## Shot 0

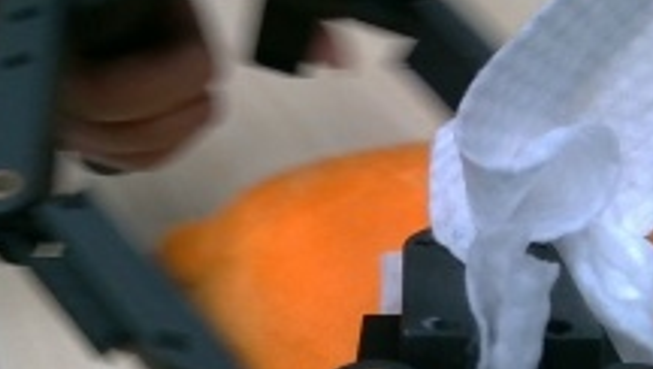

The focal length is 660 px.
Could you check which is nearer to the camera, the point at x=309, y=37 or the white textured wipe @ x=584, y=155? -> the white textured wipe @ x=584, y=155
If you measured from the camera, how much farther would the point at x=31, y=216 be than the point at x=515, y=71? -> approx. 2.2 centimeters
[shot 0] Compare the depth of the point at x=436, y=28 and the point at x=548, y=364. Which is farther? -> the point at x=436, y=28
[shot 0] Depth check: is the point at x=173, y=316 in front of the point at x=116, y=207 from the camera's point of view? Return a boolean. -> true
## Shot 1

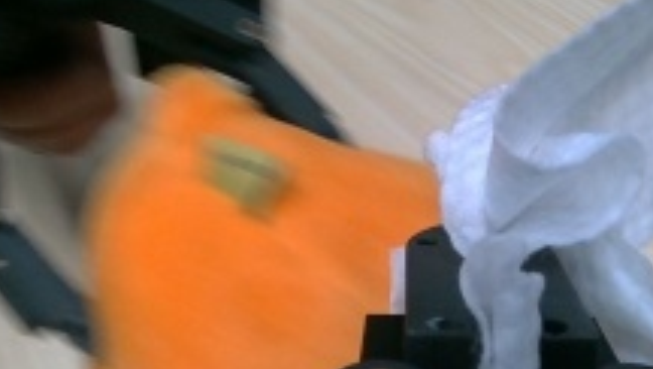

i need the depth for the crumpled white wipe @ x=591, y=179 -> approx. 8.9 centimeters
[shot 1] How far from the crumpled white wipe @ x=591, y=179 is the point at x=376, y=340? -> approx. 3.8 centimeters
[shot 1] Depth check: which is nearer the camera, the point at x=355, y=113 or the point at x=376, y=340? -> the point at x=376, y=340
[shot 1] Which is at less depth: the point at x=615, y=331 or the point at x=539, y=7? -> the point at x=615, y=331
